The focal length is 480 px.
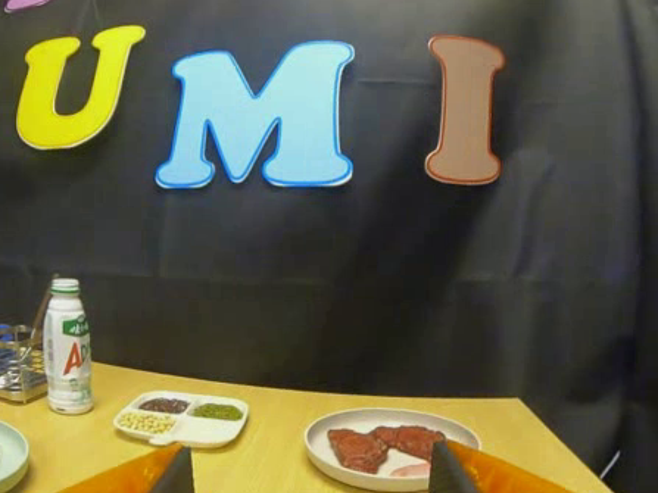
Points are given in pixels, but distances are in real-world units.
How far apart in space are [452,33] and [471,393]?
751 mm

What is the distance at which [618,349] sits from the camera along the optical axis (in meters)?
0.712

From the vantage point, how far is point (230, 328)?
813mm

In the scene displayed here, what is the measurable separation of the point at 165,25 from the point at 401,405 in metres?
0.935

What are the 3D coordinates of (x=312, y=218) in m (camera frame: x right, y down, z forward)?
(-0.027, -0.054, 0.802)

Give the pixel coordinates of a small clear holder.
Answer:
(15, 370)

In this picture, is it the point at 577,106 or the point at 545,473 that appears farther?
the point at 577,106

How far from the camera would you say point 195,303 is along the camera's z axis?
81.7 centimetres

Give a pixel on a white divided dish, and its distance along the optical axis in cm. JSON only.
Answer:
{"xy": [181, 423], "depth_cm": 55.2}

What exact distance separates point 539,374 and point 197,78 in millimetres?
875

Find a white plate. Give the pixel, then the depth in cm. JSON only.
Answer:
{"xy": [329, 462], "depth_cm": 44.5}

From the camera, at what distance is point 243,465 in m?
0.476

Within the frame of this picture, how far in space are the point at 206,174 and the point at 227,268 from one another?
0.636 feet

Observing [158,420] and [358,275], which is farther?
[358,275]

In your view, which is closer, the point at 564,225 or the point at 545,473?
the point at 545,473

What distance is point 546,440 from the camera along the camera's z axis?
54.0cm

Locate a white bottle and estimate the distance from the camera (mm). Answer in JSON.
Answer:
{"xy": [68, 346], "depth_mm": 549}

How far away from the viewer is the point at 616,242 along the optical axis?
0.725 m

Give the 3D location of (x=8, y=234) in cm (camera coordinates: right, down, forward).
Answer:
(-67.5, -3.4, 85.8)

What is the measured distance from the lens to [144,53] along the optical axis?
862 mm

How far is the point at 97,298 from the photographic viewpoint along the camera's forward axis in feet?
2.722
